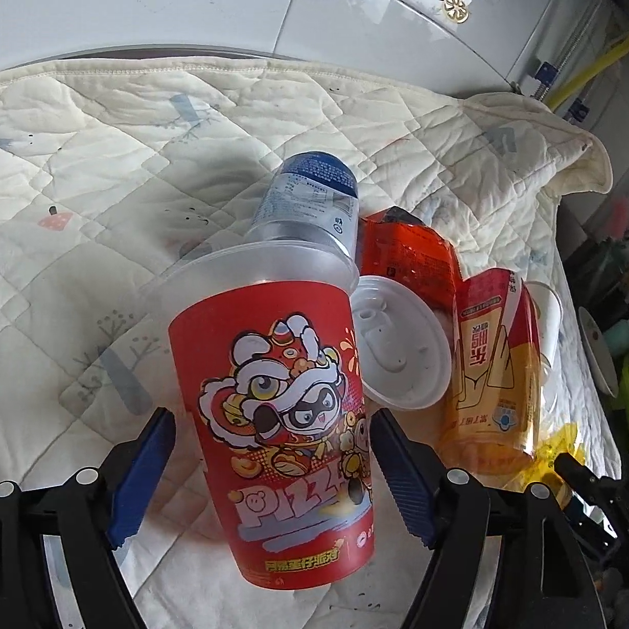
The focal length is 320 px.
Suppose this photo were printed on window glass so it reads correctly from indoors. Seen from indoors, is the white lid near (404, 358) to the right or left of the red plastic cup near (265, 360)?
Right.
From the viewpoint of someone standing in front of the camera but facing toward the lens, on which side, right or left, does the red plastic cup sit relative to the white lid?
Right.
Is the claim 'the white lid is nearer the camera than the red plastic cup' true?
No.
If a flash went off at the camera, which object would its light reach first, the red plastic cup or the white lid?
The red plastic cup.
